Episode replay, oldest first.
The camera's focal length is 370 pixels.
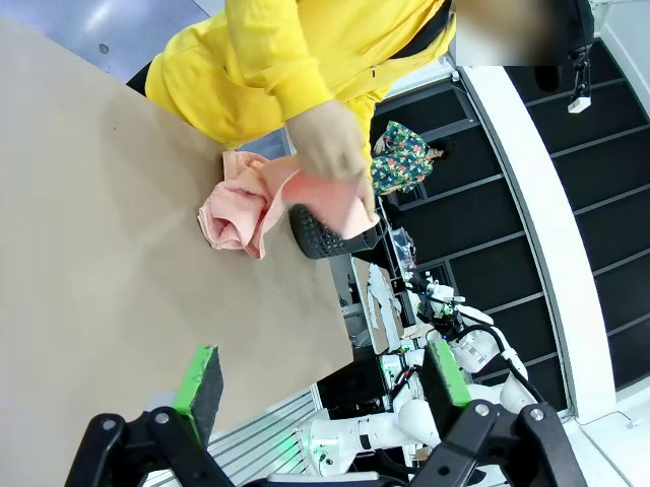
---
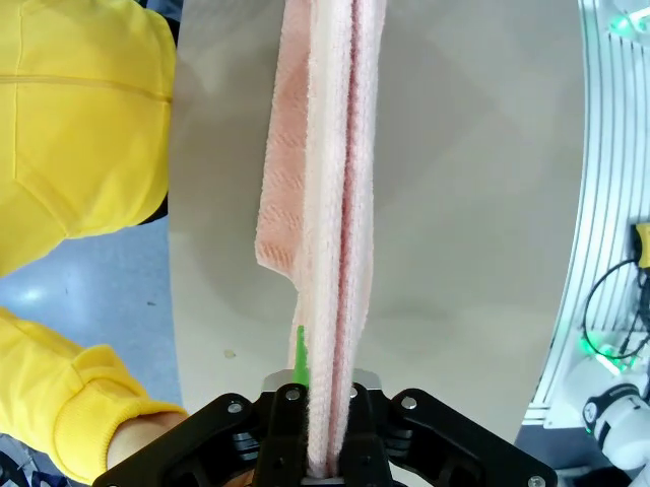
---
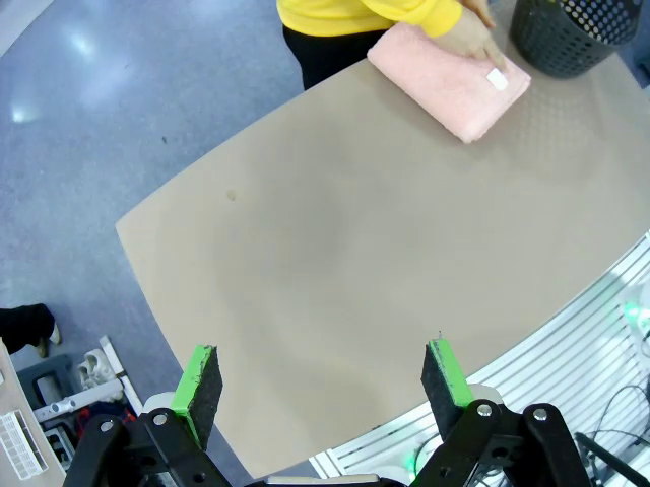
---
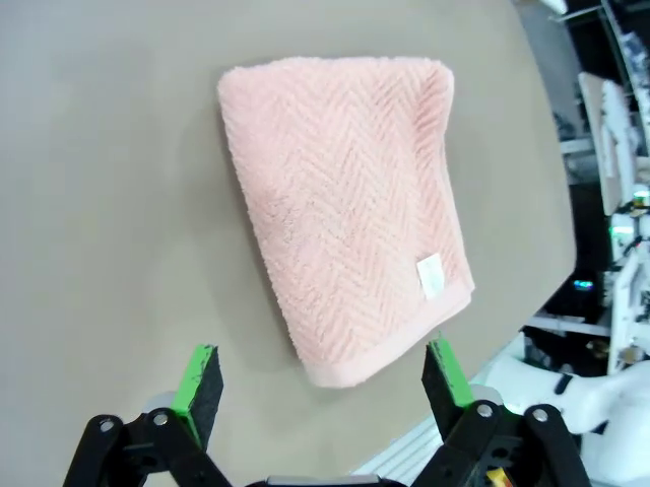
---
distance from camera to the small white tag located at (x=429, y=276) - 0.32 m.
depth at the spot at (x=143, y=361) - 0.24 m.
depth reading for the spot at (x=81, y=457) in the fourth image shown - 0.08 m.
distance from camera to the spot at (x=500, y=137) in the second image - 0.43 m.
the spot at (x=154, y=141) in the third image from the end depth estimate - 0.49 m.
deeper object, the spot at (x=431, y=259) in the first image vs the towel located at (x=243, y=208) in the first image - The spot at (x=431, y=259) in the first image.
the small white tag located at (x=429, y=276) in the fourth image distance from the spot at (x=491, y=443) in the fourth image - 0.24 m.
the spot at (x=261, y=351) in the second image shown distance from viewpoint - 0.55 m.
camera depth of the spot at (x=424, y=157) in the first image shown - 3.16 m.
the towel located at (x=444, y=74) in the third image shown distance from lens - 0.58 m.
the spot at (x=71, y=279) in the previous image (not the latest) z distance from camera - 1.67 m.
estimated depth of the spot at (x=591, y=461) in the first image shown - 2.50 m.
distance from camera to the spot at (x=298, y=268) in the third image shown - 0.64 m.
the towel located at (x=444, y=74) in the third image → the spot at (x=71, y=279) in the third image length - 1.98 m.
